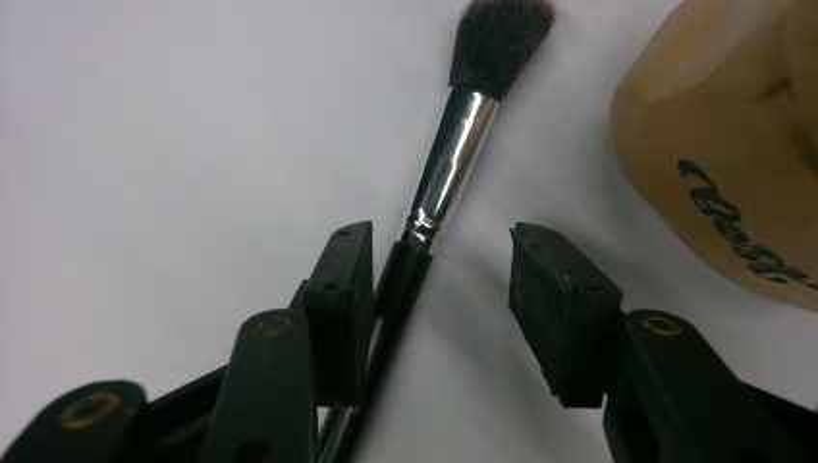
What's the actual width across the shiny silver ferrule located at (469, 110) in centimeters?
1.2 centimeters
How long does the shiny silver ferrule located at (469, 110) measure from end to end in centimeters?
4.5 centimeters
